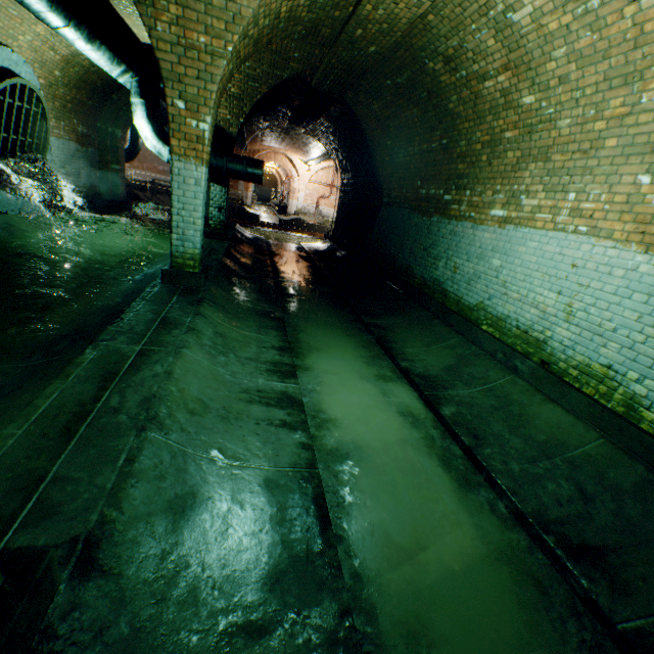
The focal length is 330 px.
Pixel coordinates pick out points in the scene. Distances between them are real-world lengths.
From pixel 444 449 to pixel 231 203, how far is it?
2768cm

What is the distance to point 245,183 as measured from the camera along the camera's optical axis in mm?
27016

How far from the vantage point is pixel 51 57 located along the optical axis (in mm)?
8102

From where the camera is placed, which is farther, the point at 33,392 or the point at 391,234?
the point at 391,234

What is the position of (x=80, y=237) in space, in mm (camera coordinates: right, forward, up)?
(-6521, 8641, 2363)

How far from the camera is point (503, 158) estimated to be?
513 centimetres

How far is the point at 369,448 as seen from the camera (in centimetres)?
324

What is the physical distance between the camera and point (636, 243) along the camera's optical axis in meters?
3.37

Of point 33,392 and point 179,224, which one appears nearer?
point 33,392

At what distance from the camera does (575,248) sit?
157 inches

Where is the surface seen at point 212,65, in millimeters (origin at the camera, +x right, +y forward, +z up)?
(-1460, 4152, 3315)

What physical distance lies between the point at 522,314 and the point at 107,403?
16.4 ft

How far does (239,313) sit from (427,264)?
4.27 m

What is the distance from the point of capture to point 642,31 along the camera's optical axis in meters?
2.98

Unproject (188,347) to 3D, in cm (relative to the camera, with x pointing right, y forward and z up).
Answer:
(-146, 345, -22)

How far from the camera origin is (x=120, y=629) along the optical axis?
4.42 feet

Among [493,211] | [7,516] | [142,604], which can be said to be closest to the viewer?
[142,604]

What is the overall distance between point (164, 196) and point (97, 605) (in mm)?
27696

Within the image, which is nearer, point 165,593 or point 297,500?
point 165,593

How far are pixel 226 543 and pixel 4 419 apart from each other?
5.65ft

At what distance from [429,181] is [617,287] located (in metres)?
4.82

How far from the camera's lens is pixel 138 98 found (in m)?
7.82

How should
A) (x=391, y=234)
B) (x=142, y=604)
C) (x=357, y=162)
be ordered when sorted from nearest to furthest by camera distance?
(x=142, y=604), (x=391, y=234), (x=357, y=162)
